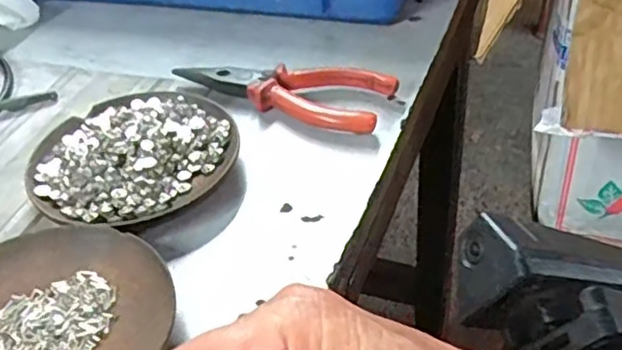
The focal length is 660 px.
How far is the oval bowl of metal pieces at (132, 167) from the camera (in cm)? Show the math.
Edges: (25, 185), (238, 132)
True span parallel to the image plane ≈ 12.3 cm
Apparent span = √((238 − 25)² + (185 − 132)²) = 219 px
Depth = focal length × true span ÷ apparent span = 660 × 12.3 ÷ 219 = 37.1 cm
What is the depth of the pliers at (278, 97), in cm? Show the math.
Edges: (174, 68), (403, 104)
True span parallel to the image plane ≈ 14.6 cm
Apparent span = √((403 − 174)² + (104 − 68)²) = 232 px
Depth = focal length × true span ÷ apparent span = 660 × 14.6 ÷ 232 = 41.5 cm
